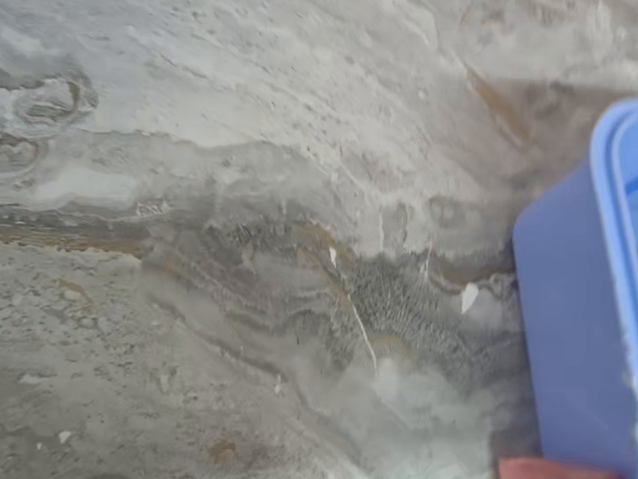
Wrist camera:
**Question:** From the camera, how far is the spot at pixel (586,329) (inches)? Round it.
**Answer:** The spot at pixel (586,329) sits about 6 inches away.

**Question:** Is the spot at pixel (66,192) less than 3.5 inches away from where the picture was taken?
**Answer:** No.

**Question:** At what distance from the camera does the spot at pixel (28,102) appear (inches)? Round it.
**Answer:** I'd estimate 8 inches.

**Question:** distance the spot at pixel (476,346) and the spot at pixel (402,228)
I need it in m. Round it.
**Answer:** Roughly 0.06 meters in a straight line.

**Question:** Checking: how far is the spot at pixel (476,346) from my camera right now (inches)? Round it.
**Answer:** Looks like 7 inches.

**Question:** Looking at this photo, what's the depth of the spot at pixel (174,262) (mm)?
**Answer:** I'd say 187 millimeters.

